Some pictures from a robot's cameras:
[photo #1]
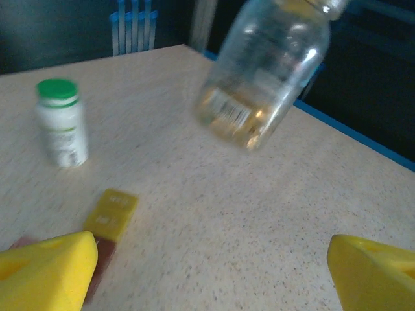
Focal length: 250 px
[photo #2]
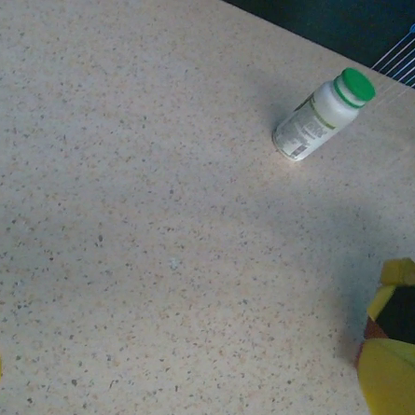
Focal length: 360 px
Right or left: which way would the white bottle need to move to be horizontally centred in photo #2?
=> left
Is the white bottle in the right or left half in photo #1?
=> left
